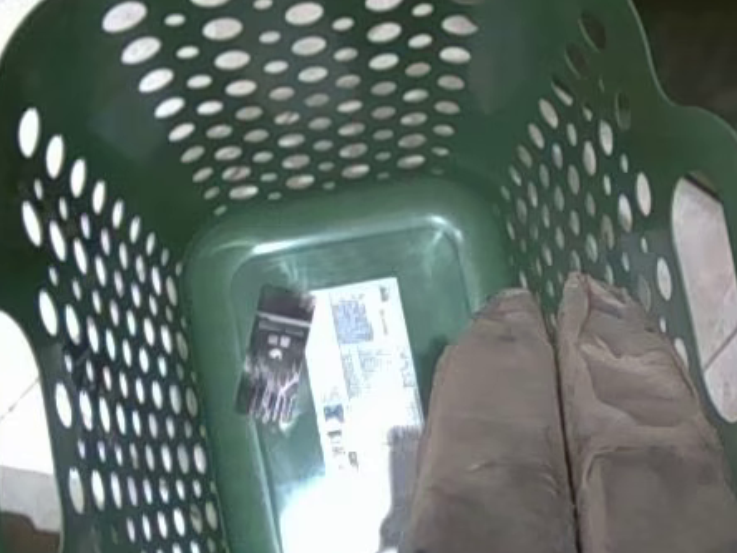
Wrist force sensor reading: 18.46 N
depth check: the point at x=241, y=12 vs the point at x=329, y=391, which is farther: point at x=329, y=391
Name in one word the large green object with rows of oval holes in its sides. Basket
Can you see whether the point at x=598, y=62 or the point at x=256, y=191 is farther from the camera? point at x=256, y=191
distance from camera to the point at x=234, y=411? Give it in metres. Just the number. 0.74
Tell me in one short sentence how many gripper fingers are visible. There are two gripper fingers visible.
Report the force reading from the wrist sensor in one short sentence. The wrist force sensor reads 18.46 N.
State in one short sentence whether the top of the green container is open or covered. The top of the green container is open.
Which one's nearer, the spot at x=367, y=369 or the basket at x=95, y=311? basket
